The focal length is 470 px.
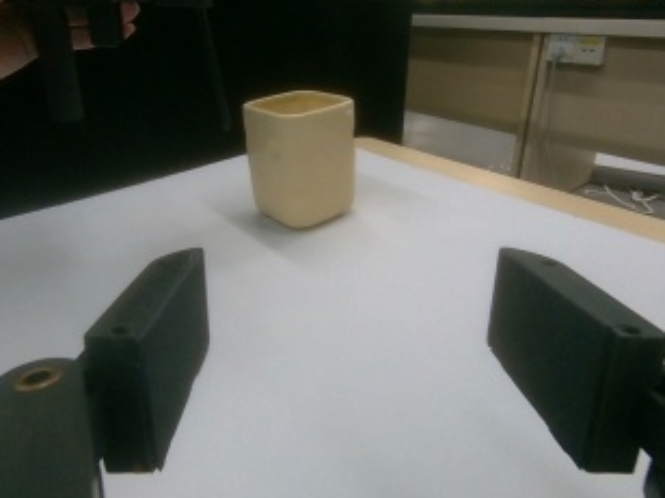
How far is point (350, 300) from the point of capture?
34.8 centimetres

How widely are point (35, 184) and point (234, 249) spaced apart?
0.774 m

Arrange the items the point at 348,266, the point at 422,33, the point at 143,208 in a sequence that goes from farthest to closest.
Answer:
the point at 422,33, the point at 143,208, the point at 348,266

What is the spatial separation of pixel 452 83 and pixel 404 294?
5.917 feet

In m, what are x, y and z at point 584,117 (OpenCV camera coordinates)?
(0.845, -0.444, 1.623)

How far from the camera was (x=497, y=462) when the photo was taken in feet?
0.760

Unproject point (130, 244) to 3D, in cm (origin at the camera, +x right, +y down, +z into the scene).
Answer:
(-19.0, -0.4, 43.0)

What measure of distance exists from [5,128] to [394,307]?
0.928 metres

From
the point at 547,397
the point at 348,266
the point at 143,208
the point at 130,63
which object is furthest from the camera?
the point at 130,63

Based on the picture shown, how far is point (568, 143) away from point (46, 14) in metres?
1.745

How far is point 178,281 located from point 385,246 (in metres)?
0.337

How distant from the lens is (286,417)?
257mm

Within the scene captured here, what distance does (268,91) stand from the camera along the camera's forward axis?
117.2 centimetres

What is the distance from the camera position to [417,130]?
300.2 centimetres

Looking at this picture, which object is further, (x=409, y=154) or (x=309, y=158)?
(x=409, y=154)

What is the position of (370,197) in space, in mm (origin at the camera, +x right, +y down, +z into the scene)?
(40, -56, 508)

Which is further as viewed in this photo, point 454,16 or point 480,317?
point 454,16

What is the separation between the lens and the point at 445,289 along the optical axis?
0.358 metres

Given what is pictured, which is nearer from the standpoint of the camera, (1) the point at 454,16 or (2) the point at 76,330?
(2) the point at 76,330

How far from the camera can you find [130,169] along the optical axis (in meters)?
1.040

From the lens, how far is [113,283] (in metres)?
0.376

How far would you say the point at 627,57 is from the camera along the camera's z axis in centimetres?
144.9

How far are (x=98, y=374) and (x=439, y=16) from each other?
6.599ft
